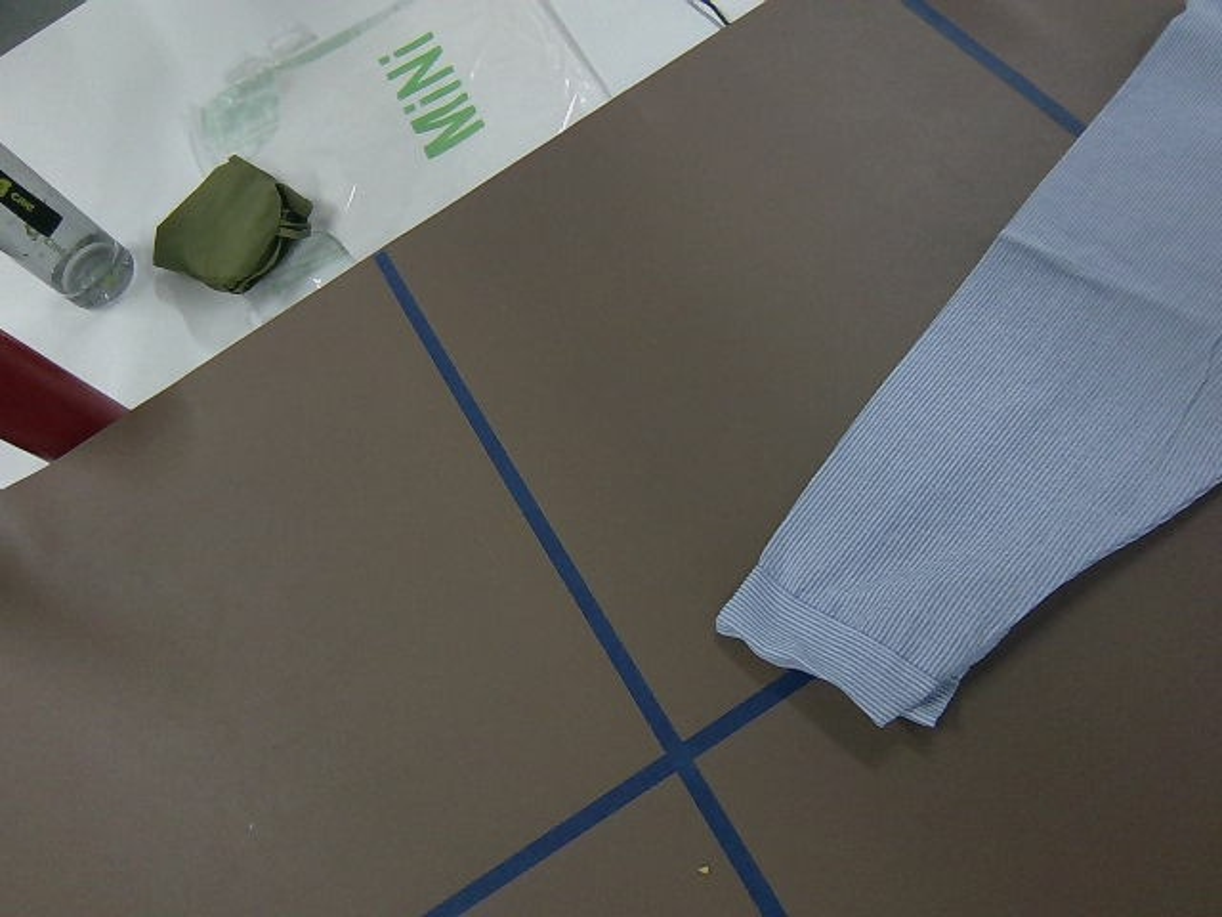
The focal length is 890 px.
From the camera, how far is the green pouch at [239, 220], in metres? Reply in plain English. The camera is separated from the green pouch at [239, 220] by 0.748 metres.
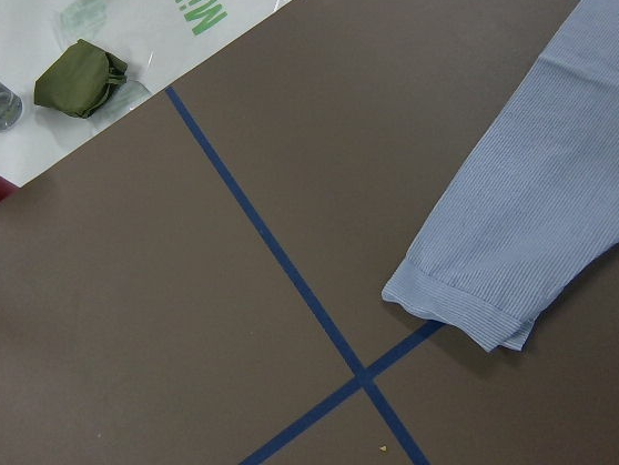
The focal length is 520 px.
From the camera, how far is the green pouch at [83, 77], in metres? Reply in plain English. The camera is separated from the green pouch at [83, 77] by 0.732 metres.
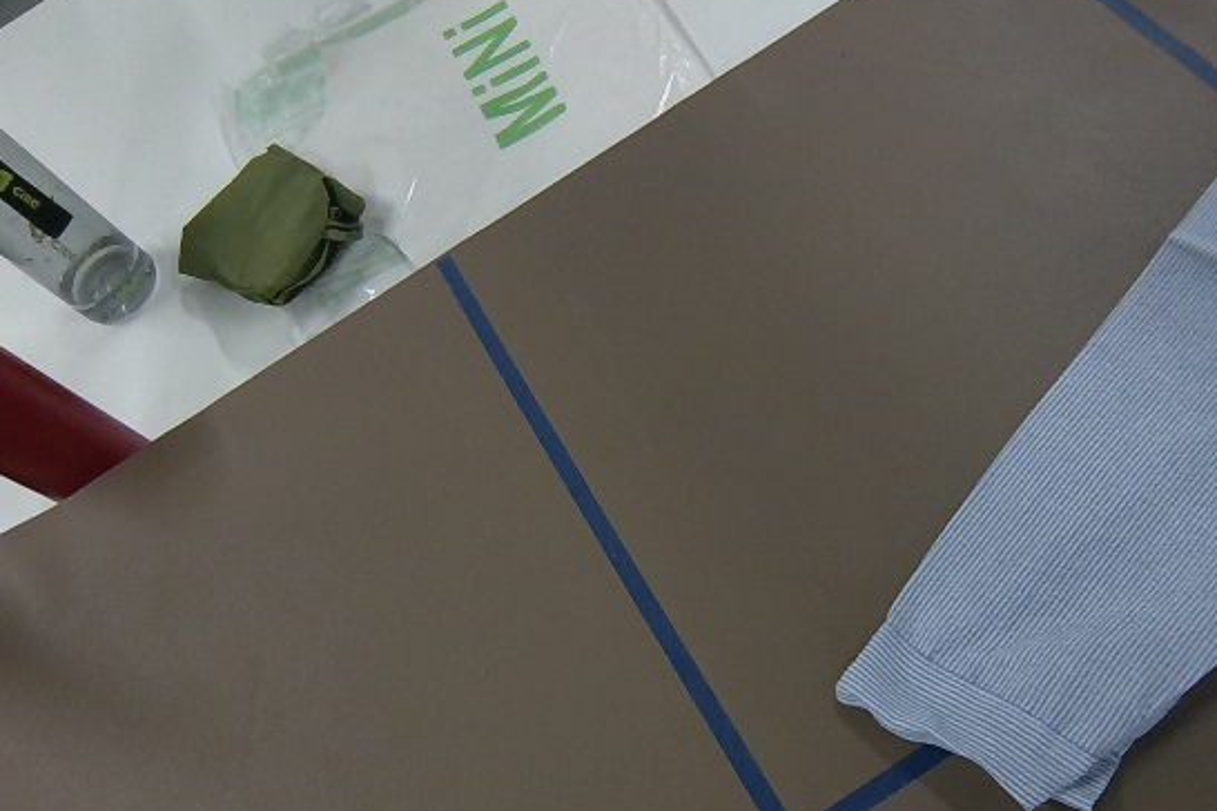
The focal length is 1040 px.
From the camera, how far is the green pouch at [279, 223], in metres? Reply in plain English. The camera is separated from the green pouch at [279, 223] by 0.744 metres.
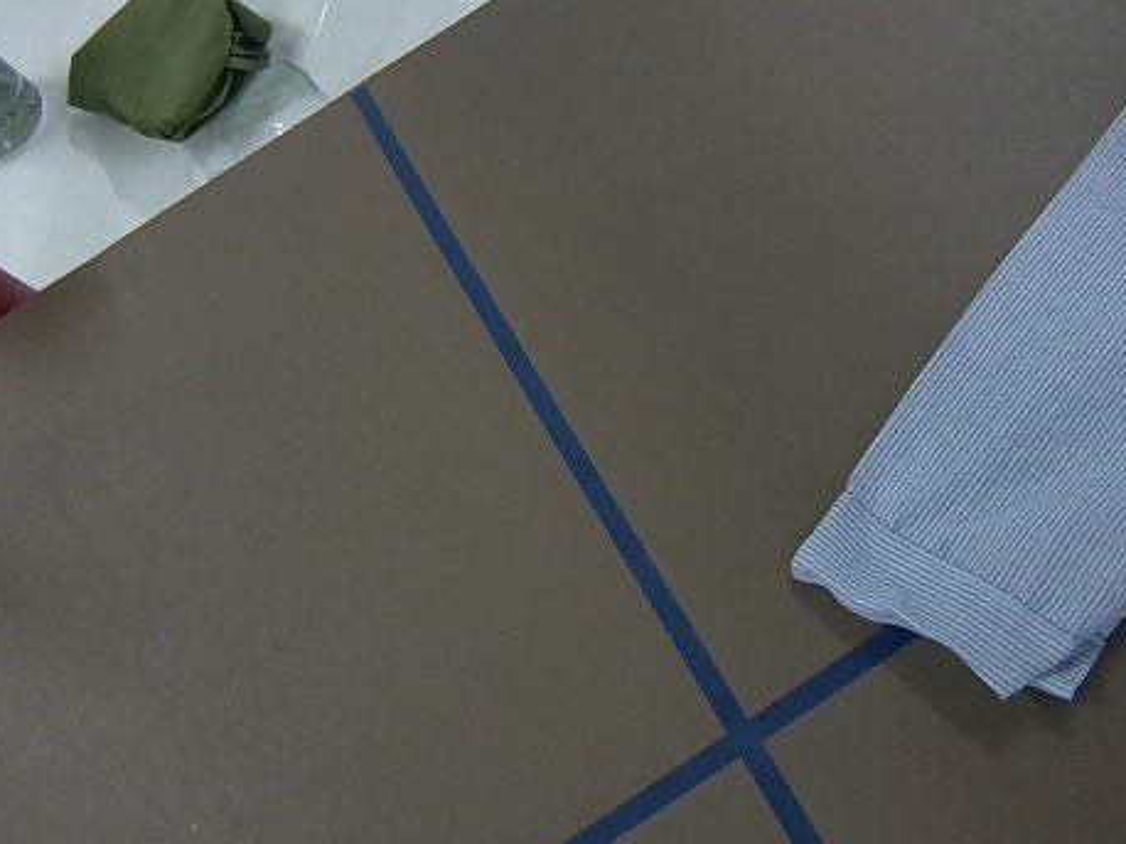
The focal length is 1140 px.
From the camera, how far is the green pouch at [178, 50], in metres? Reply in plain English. The camera is separated from the green pouch at [178, 50] by 0.747 metres.
